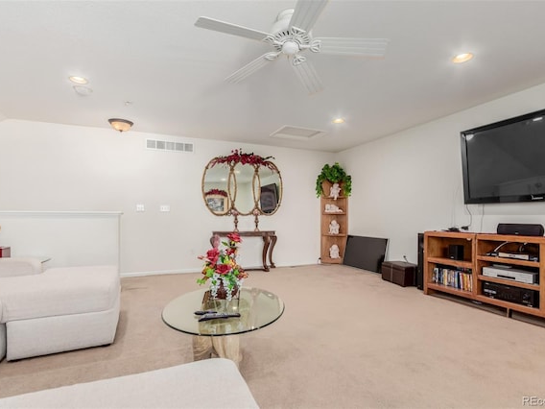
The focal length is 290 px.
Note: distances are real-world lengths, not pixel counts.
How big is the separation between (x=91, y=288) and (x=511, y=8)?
3.57m

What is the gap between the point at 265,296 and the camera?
229 centimetres

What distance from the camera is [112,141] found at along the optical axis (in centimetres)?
484

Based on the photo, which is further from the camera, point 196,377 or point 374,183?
point 374,183

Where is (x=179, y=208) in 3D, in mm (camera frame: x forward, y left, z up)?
(5198, 1634, -75)

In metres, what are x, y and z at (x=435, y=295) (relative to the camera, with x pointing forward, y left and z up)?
(3.69, -2.08, -1.16)

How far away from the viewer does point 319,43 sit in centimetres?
181

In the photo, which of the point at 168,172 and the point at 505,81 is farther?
the point at 168,172

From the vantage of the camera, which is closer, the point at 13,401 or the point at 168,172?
the point at 13,401

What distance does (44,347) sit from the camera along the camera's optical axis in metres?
2.11

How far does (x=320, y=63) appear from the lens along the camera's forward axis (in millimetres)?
2641

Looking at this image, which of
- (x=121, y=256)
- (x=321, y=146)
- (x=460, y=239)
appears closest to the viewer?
(x=460, y=239)

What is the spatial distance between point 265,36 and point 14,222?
147 inches

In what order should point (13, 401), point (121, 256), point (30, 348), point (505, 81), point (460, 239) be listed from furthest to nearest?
1. point (121, 256)
2. point (460, 239)
3. point (505, 81)
4. point (30, 348)
5. point (13, 401)

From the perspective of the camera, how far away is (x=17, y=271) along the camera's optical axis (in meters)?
2.69

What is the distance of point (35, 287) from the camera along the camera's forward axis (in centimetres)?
218

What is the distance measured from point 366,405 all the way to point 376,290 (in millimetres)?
2526

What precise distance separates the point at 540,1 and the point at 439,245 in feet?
9.10

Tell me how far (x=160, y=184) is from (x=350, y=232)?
3777mm

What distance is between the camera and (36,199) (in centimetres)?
449

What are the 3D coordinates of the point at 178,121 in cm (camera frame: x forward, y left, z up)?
(439, 140, 124)

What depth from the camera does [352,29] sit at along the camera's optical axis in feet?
7.05

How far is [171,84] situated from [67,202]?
2893 mm
